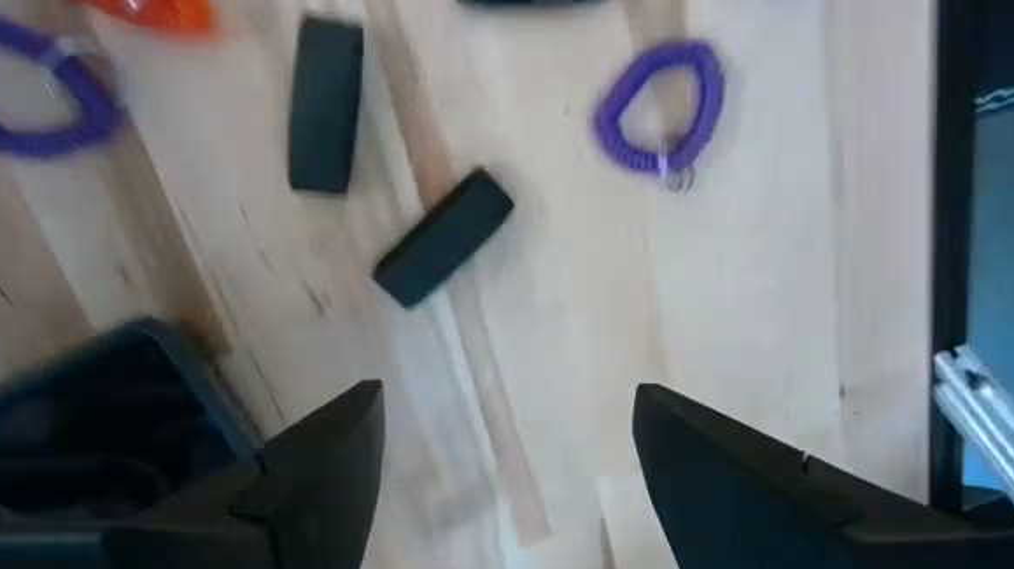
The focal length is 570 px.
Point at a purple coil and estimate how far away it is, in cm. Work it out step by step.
Pixel: (680, 53)
Edges: (628, 167), (701, 42)
Size in the image = √((701 - 628)² + (167 - 42)²) = 145 px
Actual size ≈ 5.4 cm
Depth = focal length · actual size / size in the image = 570 · 5.4 / 145 = 21.2 cm
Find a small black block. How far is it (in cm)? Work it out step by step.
Pixel: (466, 217)
Edges: (389, 293), (498, 187)
Size in the image = √((498 - 389)² + (293 - 187)²) = 152 px
Actual size ≈ 5.7 cm
Depth = focal length · actual size / size in the image = 570 · 5.7 / 152 = 21.4 cm
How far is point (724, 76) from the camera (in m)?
0.222
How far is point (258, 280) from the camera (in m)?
0.217
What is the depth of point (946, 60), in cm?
24.0
